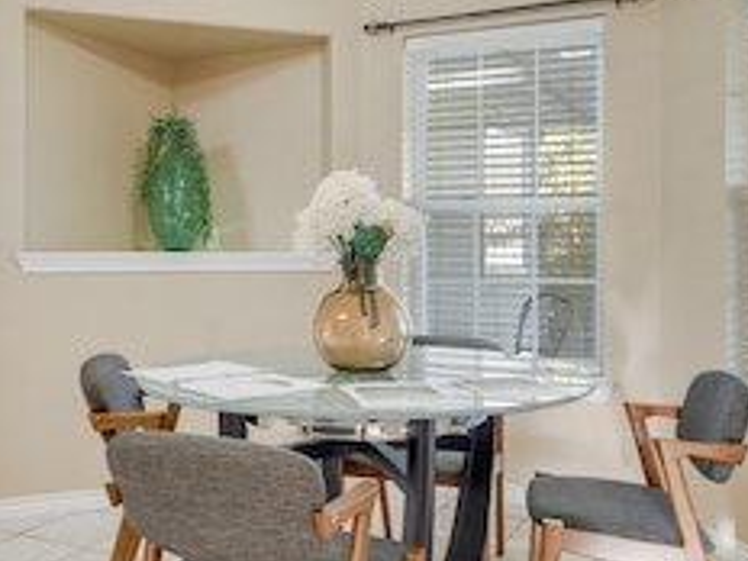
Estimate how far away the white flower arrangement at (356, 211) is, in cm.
221.3
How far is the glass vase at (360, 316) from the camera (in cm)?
221.1
